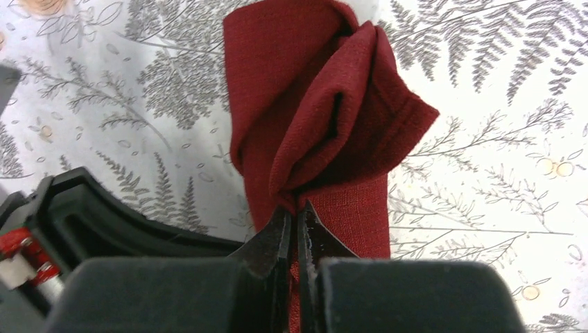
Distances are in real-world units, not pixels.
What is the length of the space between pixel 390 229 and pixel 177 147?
144 mm

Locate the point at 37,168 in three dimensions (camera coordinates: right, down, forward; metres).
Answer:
(-0.185, -0.001, 0.211)

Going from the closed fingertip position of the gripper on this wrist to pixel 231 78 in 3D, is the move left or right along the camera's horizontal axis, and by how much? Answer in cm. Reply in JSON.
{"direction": "left", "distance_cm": 3.1}

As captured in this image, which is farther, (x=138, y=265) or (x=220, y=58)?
(x=220, y=58)

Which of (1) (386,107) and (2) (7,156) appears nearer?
(1) (386,107)

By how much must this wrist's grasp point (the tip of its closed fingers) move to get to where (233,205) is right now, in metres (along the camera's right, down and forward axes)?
(-0.040, 0.004, 0.045)

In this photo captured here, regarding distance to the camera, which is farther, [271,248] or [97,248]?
[97,248]

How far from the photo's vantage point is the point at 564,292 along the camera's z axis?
0.175 metres

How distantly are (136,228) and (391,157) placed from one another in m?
0.120

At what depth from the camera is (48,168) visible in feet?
0.687

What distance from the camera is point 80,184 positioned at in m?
0.130

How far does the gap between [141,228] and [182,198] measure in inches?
2.25

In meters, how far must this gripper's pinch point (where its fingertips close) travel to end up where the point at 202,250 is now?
0.053

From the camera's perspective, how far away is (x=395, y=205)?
180 mm

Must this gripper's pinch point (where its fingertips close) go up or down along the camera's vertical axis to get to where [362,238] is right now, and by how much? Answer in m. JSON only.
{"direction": "down", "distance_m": 0.018}

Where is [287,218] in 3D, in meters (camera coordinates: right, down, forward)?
(-0.004, 0.019, 0.116)

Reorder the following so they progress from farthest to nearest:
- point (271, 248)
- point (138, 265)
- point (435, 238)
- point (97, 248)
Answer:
point (435, 238), point (97, 248), point (271, 248), point (138, 265)

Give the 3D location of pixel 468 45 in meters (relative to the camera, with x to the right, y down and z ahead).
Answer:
(0.091, -0.066, 0.158)

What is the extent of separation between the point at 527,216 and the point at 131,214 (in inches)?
8.40

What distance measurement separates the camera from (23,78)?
0.198m

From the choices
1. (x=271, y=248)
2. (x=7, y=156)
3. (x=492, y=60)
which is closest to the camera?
(x=271, y=248)

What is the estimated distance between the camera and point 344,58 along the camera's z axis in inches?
5.06

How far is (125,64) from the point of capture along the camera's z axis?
0.187 metres

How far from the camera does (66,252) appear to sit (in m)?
0.102

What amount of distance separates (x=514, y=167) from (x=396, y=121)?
0.290ft

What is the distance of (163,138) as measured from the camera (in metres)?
0.192

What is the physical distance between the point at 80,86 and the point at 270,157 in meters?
0.139
